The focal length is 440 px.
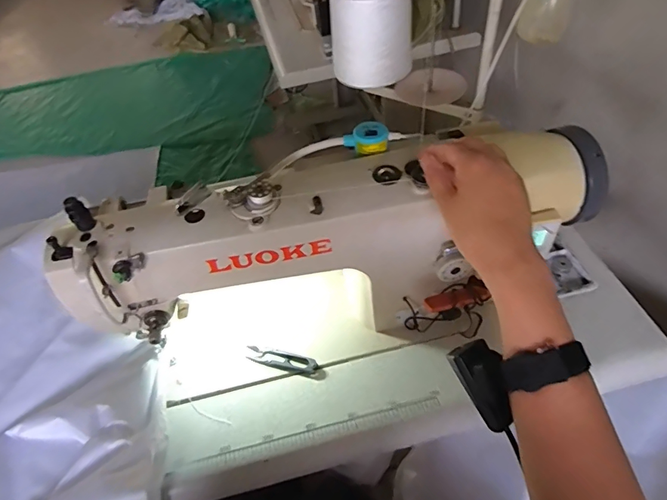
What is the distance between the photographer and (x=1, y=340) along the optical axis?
0.625m

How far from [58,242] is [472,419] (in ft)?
1.620

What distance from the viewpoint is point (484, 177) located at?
1.161 feet

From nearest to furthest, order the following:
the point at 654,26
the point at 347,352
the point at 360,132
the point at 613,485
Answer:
the point at 613,485, the point at 360,132, the point at 347,352, the point at 654,26

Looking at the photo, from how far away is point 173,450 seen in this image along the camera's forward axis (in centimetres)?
51.7

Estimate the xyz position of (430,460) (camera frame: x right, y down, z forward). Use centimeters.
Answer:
(17.3, 37.6, 79.2)

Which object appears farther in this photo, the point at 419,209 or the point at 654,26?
the point at 654,26

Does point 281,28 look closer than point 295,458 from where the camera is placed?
No

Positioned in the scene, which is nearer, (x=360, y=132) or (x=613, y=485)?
(x=613, y=485)

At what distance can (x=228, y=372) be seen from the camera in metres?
0.584

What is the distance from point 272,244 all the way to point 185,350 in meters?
0.257

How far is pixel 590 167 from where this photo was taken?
48.7cm

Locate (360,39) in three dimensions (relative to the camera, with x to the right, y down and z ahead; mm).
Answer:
(47, -371, 781)

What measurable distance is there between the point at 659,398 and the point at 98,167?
8.177 feet

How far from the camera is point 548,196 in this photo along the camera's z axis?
0.478 meters

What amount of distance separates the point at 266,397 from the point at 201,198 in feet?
0.854

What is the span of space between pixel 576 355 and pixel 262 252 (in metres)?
0.288

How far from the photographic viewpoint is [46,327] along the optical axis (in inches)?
25.43

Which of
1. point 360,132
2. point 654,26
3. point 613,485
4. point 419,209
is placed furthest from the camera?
point 654,26

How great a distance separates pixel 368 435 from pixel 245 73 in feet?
8.584

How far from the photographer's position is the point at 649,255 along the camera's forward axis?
83.2 centimetres

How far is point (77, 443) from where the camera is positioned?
1.673 ft

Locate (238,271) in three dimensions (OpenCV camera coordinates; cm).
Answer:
(-9.8, 2.2, 46.1)
